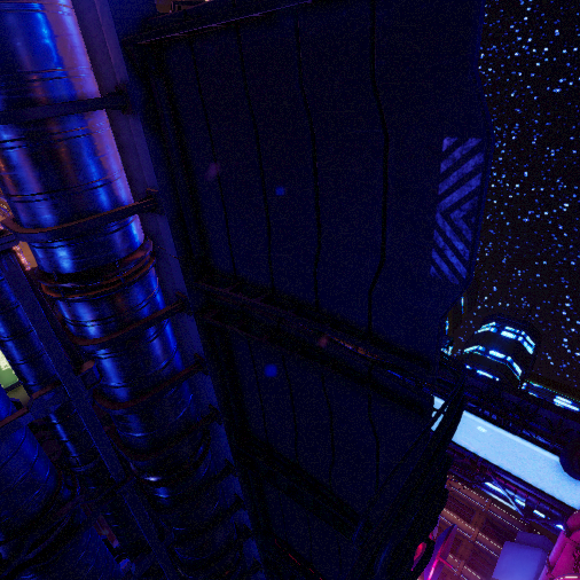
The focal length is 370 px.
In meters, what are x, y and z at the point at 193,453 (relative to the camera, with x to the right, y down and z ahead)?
(-2.22, 3.68, 8.51)

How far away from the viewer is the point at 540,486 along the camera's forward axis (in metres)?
30.4

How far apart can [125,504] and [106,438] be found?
3.21 metres

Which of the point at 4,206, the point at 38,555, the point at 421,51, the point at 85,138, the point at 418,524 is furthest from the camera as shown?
the point at 4,206

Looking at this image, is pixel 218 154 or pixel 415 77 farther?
pixel 218 154

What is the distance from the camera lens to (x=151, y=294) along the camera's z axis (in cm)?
653

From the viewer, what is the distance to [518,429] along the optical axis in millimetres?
34961

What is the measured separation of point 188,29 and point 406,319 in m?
4.00

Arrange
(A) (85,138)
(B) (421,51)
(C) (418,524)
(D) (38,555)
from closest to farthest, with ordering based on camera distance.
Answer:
(B) (421,51) → (C) (418,524) → (A) (85,138) → (D) (38,555)

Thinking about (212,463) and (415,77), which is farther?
(212,463)

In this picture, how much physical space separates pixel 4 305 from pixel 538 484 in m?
37.7

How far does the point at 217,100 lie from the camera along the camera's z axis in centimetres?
456

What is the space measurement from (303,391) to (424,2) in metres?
5.54

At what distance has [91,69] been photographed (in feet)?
16.4

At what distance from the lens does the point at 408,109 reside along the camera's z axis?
3078 mm

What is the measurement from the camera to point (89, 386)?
5.90 m

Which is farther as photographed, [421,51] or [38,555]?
[38,555]

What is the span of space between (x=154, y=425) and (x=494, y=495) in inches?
1418

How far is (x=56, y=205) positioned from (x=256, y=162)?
9.47 feet

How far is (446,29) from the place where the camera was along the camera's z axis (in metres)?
2.62

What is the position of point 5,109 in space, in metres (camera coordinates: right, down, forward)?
(-3.53, -2.24, 4.27)

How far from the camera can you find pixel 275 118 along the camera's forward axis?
4.12 metres

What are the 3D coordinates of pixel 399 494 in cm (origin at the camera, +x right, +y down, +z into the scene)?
(98, 183, 348)
